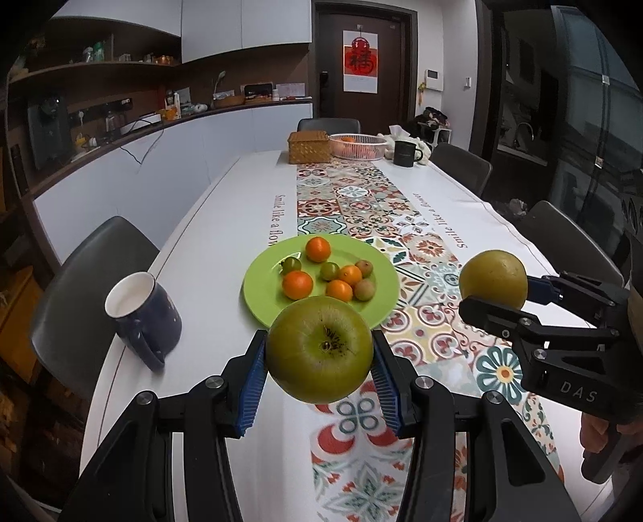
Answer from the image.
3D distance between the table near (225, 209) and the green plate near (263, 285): 33.4 centimeters.
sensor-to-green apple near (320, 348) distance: 9.8 centimeters.
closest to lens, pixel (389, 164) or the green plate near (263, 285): The green plate near (263, 285).
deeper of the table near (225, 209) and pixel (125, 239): The table near (225, 209).
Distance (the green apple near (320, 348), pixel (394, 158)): 96.8 centimeters.
